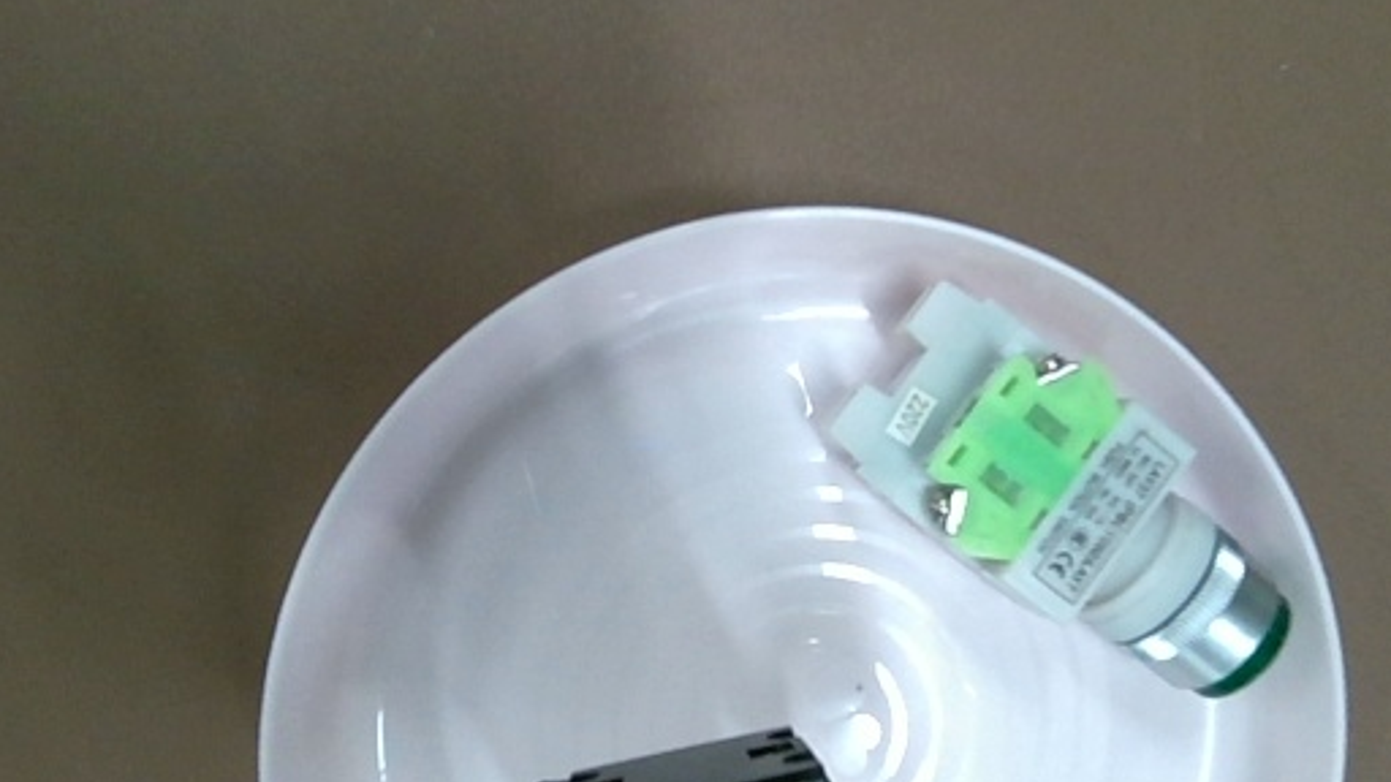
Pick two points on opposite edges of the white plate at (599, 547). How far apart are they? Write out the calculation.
Physical span ≈ 17.4 cm
Opposite edges: (293, 585), (1328, 594)
Span in the image = √((1328 − 293)² + (594 − 585)²) = 1035 px
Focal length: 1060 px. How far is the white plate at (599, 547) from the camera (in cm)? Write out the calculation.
Depth = focal length × physical span ÷ span in the image = 1060 × 17.4 ÷ 1035 = 17.8 cm
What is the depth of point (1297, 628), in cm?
18.6
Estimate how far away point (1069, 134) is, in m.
0.19
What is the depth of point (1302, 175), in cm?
19.9
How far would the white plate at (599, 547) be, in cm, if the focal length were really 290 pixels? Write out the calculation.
Depth = focal length × physical span ÷ span in the image = 290 × 17.4 ÷ 1035 = 4.9 cm
